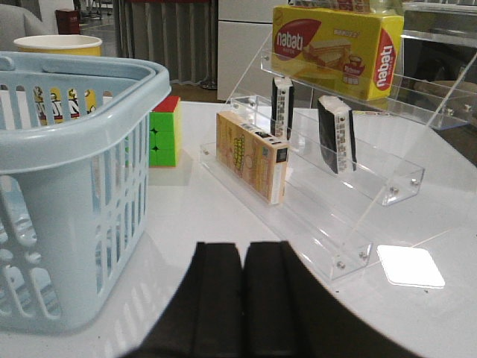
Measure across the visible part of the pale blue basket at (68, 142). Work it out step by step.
Real size ≈ 25.8 cm
Edge pixels: (85, 57), (85, 325)
Size in the image = 325 - 57 = 268 px
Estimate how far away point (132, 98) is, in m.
0.260
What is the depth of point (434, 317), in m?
0.333
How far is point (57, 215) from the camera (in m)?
0.233
